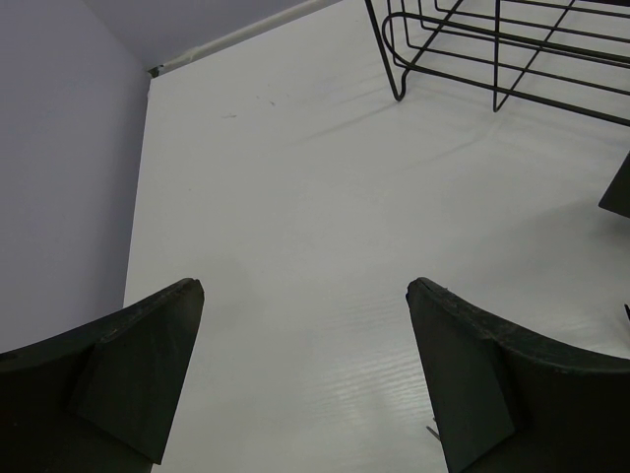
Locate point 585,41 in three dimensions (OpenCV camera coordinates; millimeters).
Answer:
(233, -174, 332)

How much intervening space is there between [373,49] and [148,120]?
0.977 feet

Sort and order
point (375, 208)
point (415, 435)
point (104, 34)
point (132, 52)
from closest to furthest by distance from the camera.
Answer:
point (415, 435) → point (375, 208) → point (104, 34) → point (132, 52)

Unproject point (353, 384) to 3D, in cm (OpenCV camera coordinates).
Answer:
(2.6, 10.4, 28.1)

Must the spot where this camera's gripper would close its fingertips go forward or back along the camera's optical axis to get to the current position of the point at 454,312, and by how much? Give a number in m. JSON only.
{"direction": "back", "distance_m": 0.046}

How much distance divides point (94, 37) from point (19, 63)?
0.139 m

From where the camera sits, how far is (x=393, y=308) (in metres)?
0.295

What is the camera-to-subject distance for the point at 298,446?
276mm

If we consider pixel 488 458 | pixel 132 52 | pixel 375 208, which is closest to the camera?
pixel 488 458

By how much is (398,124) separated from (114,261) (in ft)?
1.098

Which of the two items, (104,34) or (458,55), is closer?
(458,55)

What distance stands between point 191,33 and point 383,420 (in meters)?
0.541

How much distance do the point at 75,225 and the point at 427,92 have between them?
37.7 cm

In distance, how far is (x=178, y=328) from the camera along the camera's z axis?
126mm

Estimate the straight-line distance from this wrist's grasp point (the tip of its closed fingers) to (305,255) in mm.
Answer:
190

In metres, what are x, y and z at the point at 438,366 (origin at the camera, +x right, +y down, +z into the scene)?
(0.036, 0.037, 0.116)

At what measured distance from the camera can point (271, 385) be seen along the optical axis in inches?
11.85

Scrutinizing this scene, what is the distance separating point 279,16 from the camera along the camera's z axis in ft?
1.683

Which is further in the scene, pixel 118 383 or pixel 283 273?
pixel 283 273

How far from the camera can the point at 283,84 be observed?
0.442 metres

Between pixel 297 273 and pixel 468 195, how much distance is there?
15.6 centimetres

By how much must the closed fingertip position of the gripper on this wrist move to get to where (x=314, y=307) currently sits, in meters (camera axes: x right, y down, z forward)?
(0.003, 0.038, 0.167)

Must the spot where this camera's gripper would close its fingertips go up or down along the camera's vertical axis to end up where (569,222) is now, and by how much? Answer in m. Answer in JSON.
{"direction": "up", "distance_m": 0.031}

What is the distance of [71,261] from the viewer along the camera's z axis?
0.374 m

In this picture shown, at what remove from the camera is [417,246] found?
309 millimetres

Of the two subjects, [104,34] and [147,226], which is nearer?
[147,226]

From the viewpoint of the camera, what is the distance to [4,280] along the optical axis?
0.311 meters
